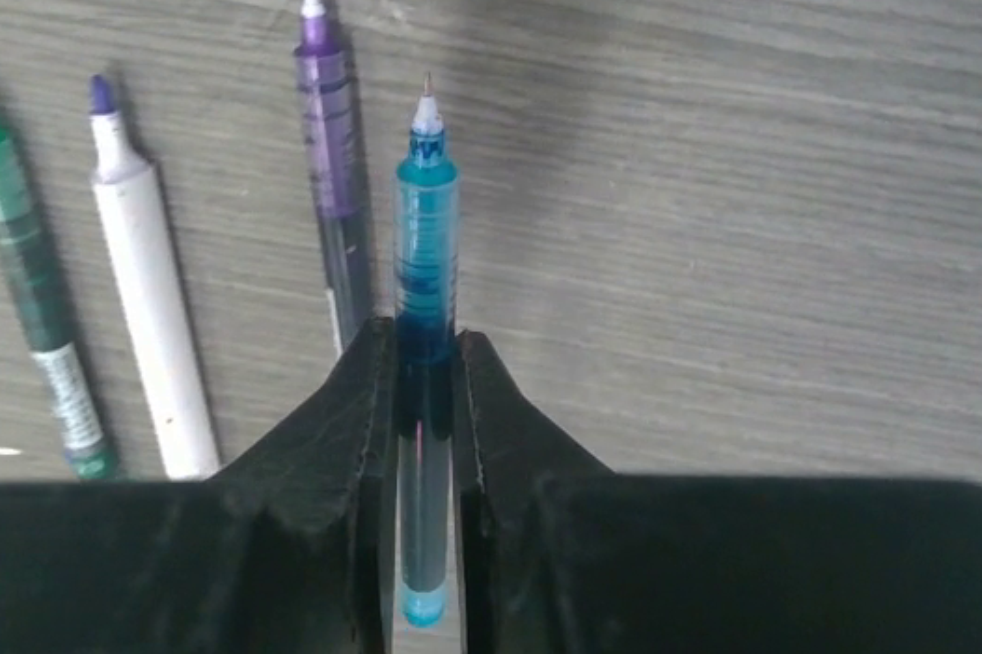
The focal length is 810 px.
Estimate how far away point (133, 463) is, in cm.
21.3
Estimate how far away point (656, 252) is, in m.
0.173
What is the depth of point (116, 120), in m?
0.159
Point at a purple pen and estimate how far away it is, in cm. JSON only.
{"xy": [340, 192], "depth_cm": 16.1}
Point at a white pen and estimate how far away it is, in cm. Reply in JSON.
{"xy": [125, 185], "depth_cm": 16.3}
